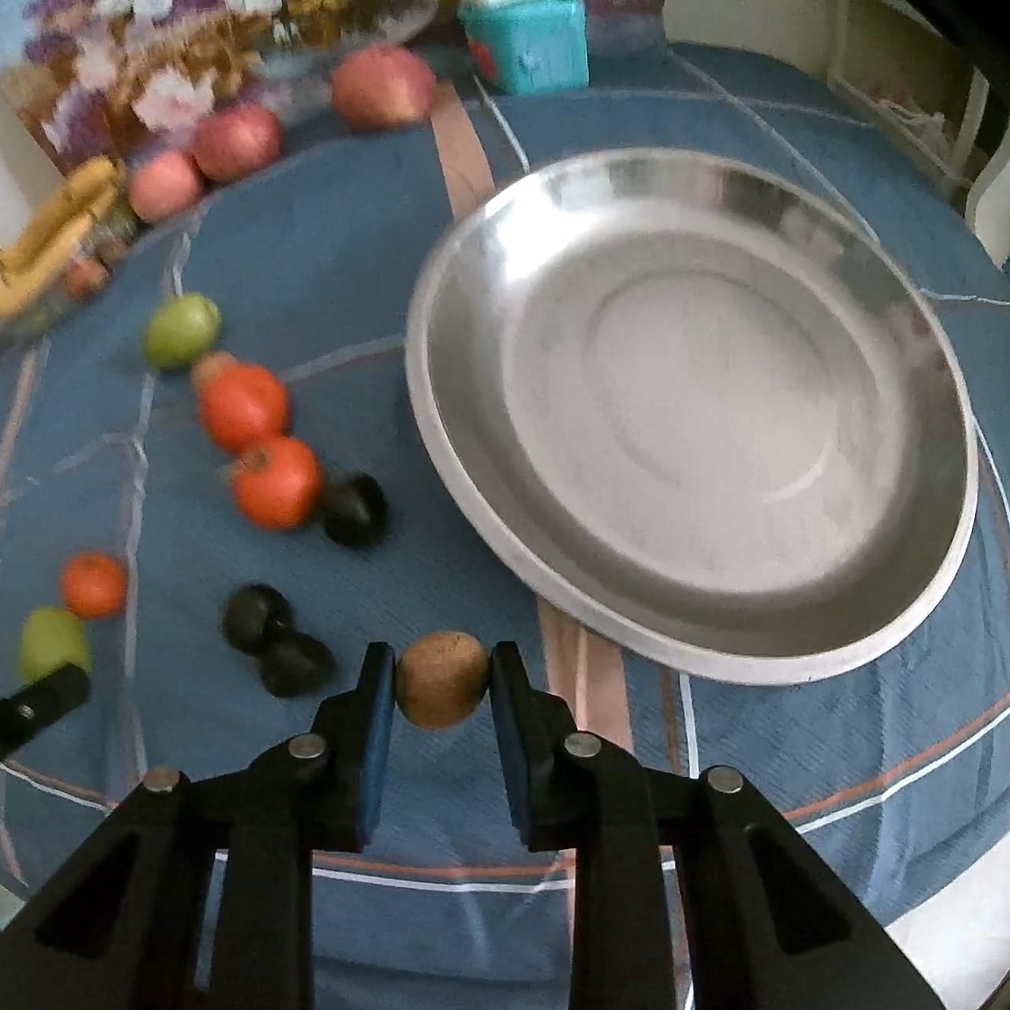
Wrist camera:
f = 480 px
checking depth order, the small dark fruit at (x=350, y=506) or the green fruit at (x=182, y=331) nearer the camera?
The small dark fruit

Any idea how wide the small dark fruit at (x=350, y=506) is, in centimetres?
Around 2.4 cm

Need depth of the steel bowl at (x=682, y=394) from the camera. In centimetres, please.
Around 15.7 cm

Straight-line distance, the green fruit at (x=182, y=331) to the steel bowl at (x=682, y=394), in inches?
Around 9.3 in

